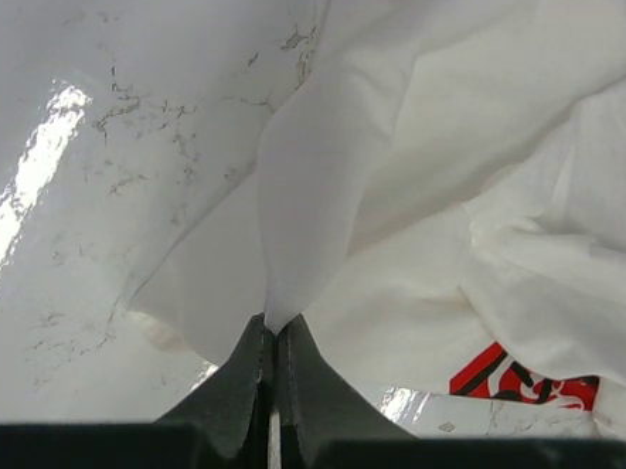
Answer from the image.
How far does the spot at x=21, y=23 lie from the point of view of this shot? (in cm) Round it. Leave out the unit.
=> 23
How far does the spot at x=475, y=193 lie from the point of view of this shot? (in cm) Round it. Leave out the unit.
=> 30
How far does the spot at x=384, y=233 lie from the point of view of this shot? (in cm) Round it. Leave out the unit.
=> 29
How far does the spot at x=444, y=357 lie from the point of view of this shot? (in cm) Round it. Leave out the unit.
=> 32
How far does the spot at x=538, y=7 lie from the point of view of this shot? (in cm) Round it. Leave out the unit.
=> 30
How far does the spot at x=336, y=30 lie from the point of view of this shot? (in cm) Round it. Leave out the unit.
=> 27
